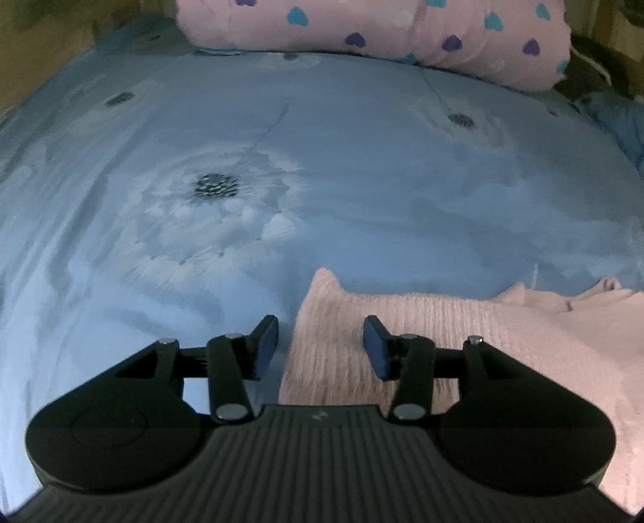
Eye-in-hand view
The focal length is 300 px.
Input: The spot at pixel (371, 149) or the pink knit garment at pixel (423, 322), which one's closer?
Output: the pink knit garment at pixel (423, 322)
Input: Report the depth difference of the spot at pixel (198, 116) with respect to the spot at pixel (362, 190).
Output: ~86 mm
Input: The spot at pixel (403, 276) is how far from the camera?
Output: ~207 mm
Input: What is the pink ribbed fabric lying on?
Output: It is lying on the light blue floral sheet.
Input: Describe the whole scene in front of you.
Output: A light blue sheet with a pale flower pattern is spread out, with a pink ribbed knit item lying on it at the lower right. A pink pillow-like item with blue and purple hearts lies along the far edge. My black gripper fingers reach in from the bottom of the view.
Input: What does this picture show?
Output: It shows a black two-fingered gripper over a blue flowered sheet, near a pink knit item, with a heart-patterned pink cushion or pillow at the back.
